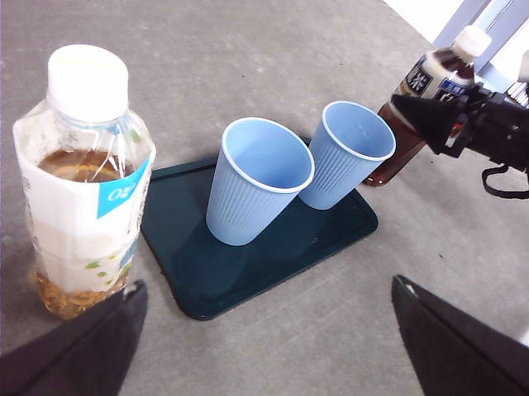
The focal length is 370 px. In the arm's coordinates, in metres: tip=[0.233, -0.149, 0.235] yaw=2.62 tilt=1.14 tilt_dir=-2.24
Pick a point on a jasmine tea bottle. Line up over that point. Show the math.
Jasmine tea bottle: pixel (83, 181)
Spot straight below the gripper: below the image
Offset right in the image ≈ -0.080 m
Offset up in the image ≈ 0.060 m
Image right, in the arm's axes = (cos(yaw), sin(yaw)) = (cos(2.62), sin(2.62)) = (-0.867, 0.498)
Image up, in the arm's axes = (-sin(yaw), cos(yaw)) = (-0.498, -0.867)
Move = offset right · image right + offset up · image up = -0.080 · (-0.867, 0.498) + 0.060 · (-0.498, -0.867) = (0.039, -0.092) m
Target = tip + move = (0.233, -0.149) + (0.039, -0.092) = (0.272, -0.241) m
Length of the move = √(0.039² + (-0.092)²) = 0.100 m
Lined up to begin with (within 0.02 m)? 0.100 ≥ 0.02, so no
